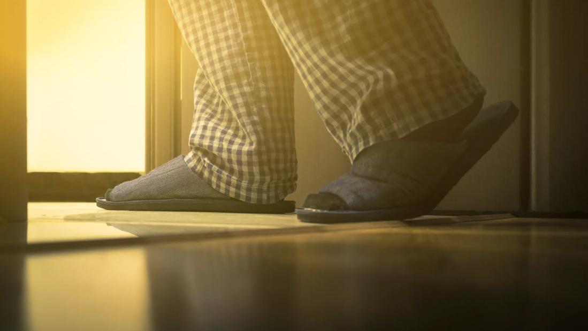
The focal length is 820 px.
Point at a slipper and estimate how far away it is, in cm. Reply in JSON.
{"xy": [448, 181], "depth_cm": 91.9}
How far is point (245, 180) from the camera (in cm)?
113.9
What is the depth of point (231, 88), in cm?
114.7
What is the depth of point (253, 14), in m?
1.15
